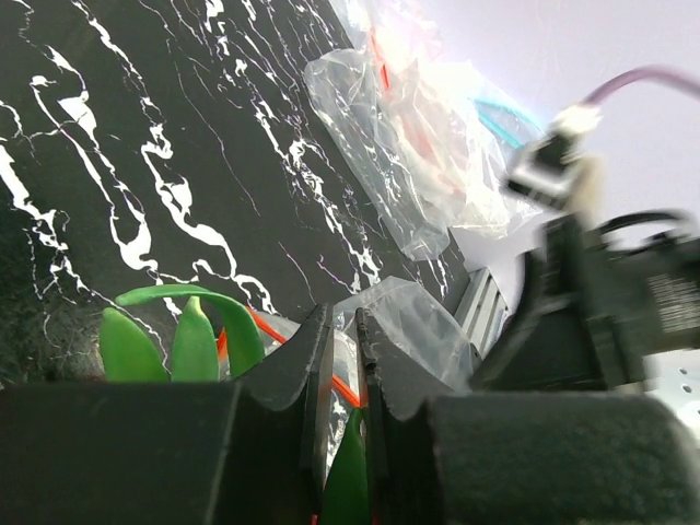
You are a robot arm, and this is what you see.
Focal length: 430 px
Report the depth value at pixel x=251, y=191. (in centimeters) Spell it out.
Answer: Twenty-nine centimetres
Between pixel x=271, y=135 and pixel x=326, y=44, what's the distance? (in centimeters) Spell it out.
Answer: Twenty-two centimetres
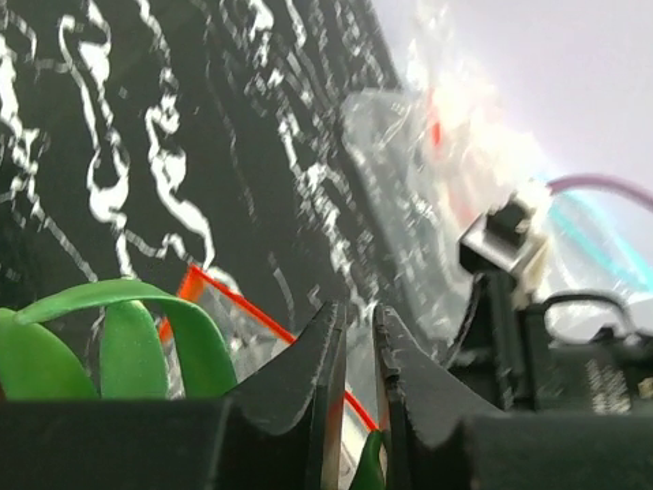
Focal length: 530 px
Report the depth value at pixel x=27, y=168. (in centimeters) Spell it out.
Answer: Twenty-two centimetres
Between pixel x=603, y=195 and pixel x=401, y=75, what's the distance? (in centimeters) Spell it out.
Answer: Twenty-eight centimetres
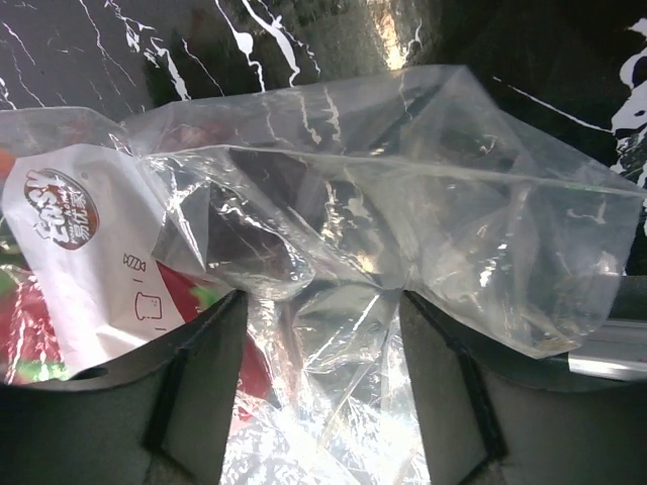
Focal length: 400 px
Report the depth value at pixel x=344, y=430. (in centimeters) Spell it out.
Answer: Twenty centimetres
Between pixel x=535, y=249 and pixel x=348, y=439, what's the distance? (in centimeters) Spell it out.
Answer: Thirteen centimetres
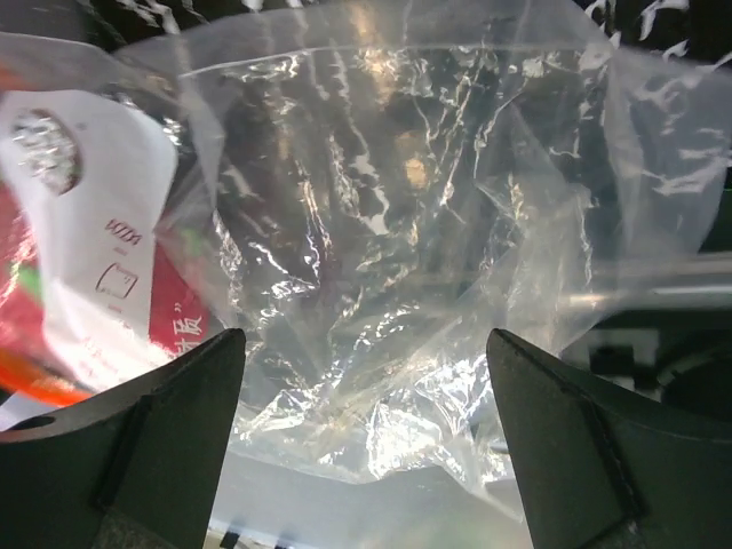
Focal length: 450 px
Report the depth value at pixel x=41, y=327. (in centimeters) Spell it out.
Answer: Seventeen centimetres
Between pixel x=525, y=37 and pixel x=593, y=217, what's the distance? (in centimeters) Spell it out.
Answer: Seven centimetres
